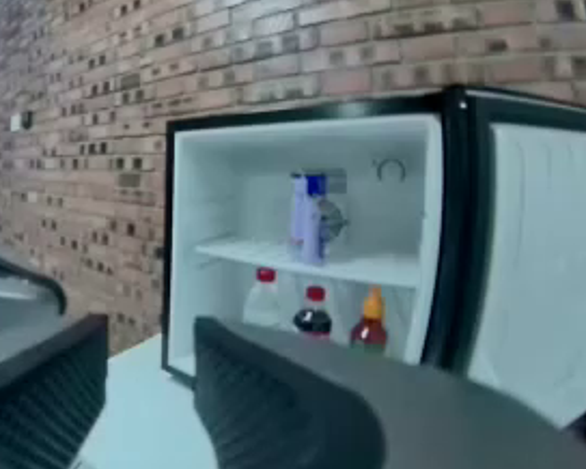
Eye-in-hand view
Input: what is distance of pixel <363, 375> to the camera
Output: It's 8.7 centimetres away.
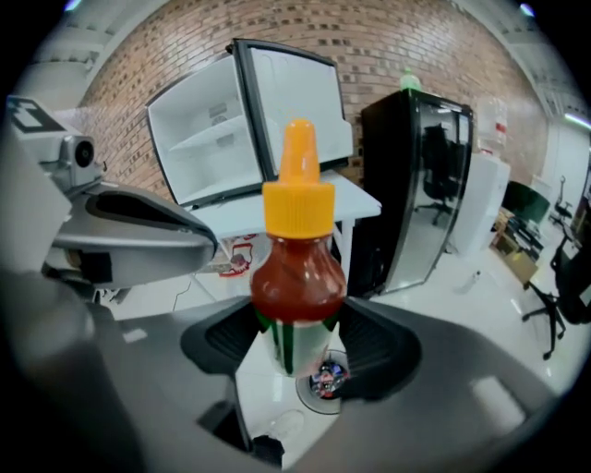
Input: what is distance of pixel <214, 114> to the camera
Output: It's 44.6 centimetres away.
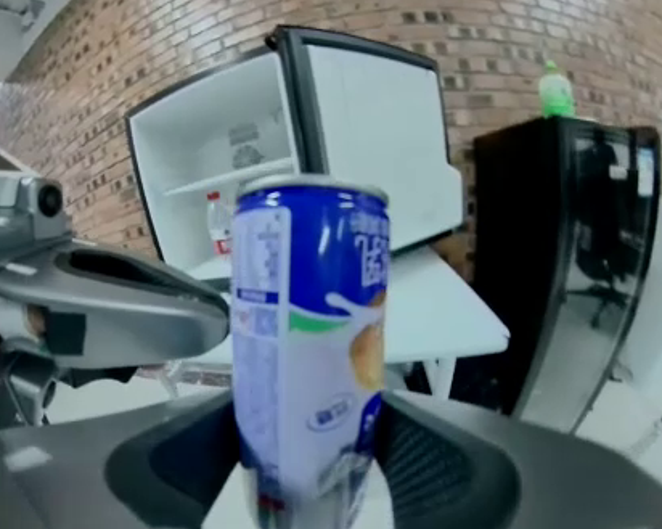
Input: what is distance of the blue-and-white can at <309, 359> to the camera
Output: It's 6.1 centimetres away.
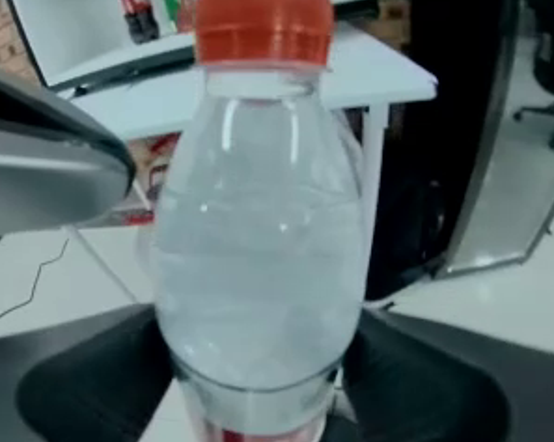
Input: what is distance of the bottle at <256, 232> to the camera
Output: It's 5.5 centimetres away.
